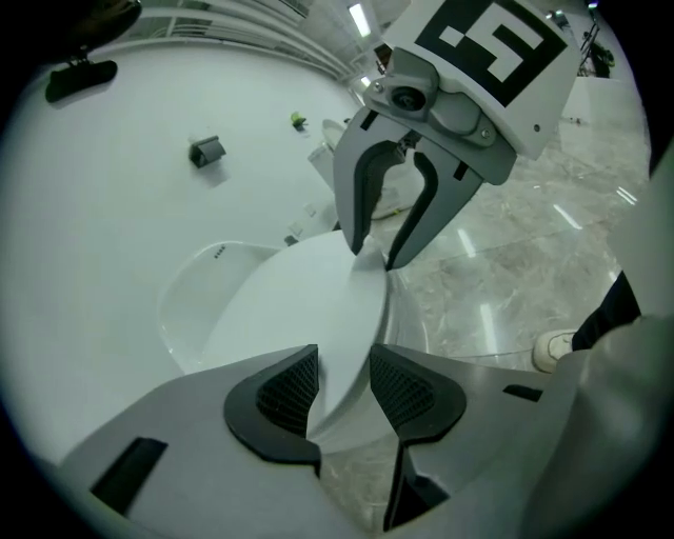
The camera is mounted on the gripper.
- camera depth of the point at [295, 159] (meters): 1.204
- the point at [275, 164] vs the point at [429, 217] nearer camera: point at [429, 217]
- greater camera distance (the point at [269, 253], the point at [281, 155]): point at [281, 155]
- camera depth of the point at [246, 180] (meters): 0.836
